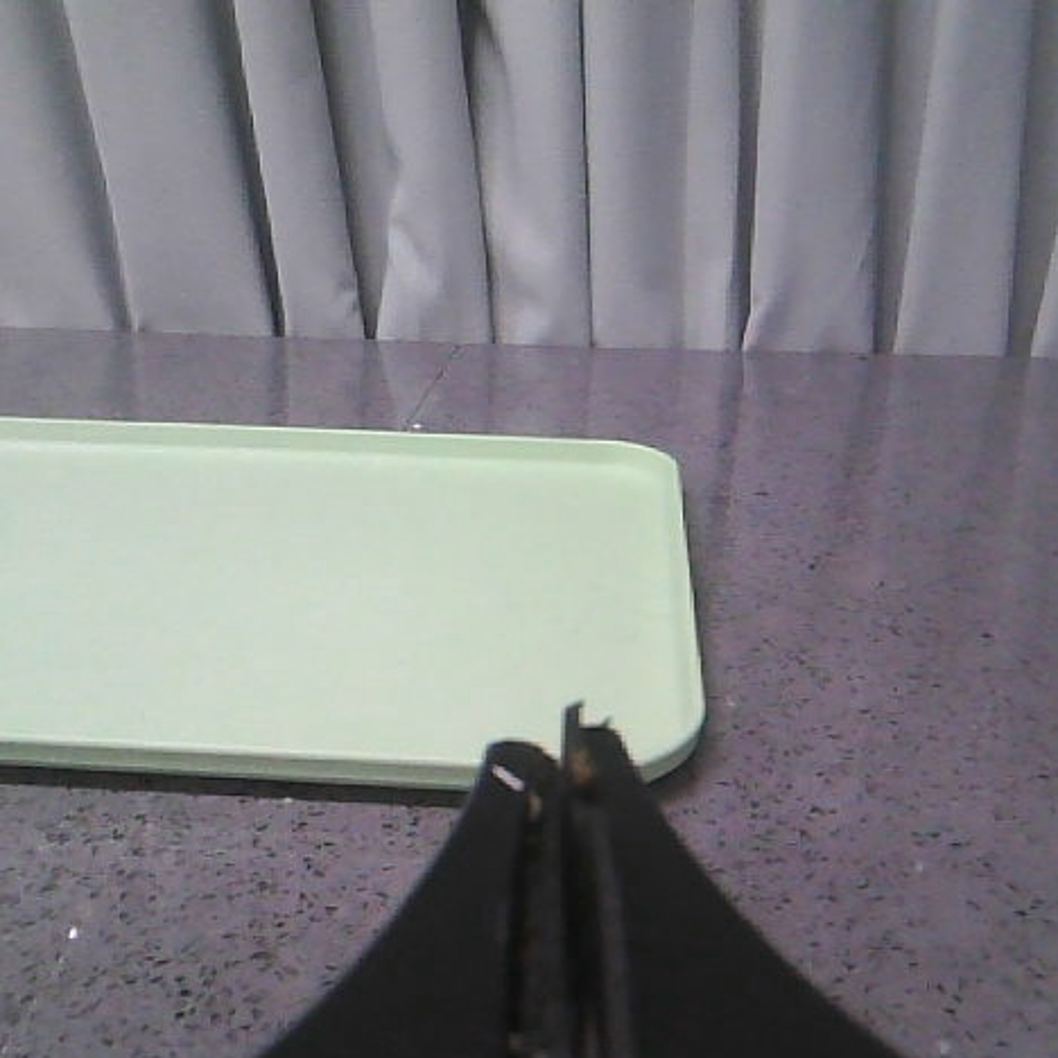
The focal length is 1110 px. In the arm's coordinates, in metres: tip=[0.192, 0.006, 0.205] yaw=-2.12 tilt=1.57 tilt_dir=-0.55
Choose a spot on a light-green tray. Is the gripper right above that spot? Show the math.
Light-green tray: at (252, 588)
Going straight down, the gripper lands: below the image
Offset right in the image ~ -0.106 m
Offset up in the image ~ 0.257 m
Image right, in the arm's axes = (cos(yaw), sin(yaw)) = (cos(-2.12), sin(-2.12)) = (-0.522, -0.853)
Image up, in the arm's axes = (-sin(yaw), cos(yaw)) = (0.853, -0.522)
Move = offset right * image right + offset up * image up = -0.106 * (-0.522, -0.853) + 0.257 * (0.853, -0.522) = (0.275, -0.044) m
New position = tip + move = (0.192, 0.006) + (0.275, -0.044) = (0.467, -0.038) m
Length of the move = sqrt(0.275**2 + (-0.044)**2) = 0.278 m
Lined up (within 0.02 m)? 0.278 >= 0.02, so no
